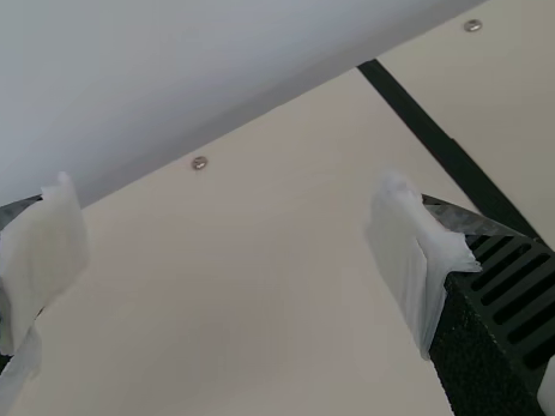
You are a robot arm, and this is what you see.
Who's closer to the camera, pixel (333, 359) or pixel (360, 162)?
For pixel (333, 359) versus pixel (360, 162), closer to the camera is pixel (333, 359).
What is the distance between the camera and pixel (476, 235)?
Pixel (476, 235) is at a depth of 92 mm.
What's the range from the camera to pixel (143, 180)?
Looking through the camera, pixel (143, 180) is about 417 mm away.
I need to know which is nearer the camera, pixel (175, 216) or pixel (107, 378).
Comparing pixel (175, 216) with pixel (107, 378), the nearer to the camera is pixel (107, 378).
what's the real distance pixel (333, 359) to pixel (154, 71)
Measured point to point, pixel (333, 359) and pixel (154, 71) are 278 mm apart.
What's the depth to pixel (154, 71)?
Relative to the camera, pixel (154, 71) sits at a depth of 401 mm.
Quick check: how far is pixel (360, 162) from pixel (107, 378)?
The distance from pixel (360, 162) to pixel (107, 378) is 238 mm.
